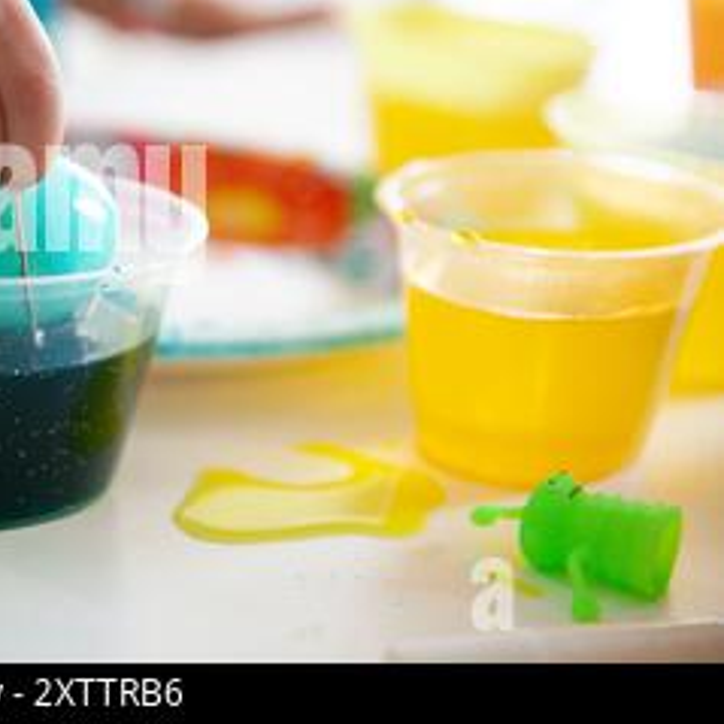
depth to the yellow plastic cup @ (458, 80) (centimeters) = 93.7
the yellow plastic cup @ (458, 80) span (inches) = 3.0
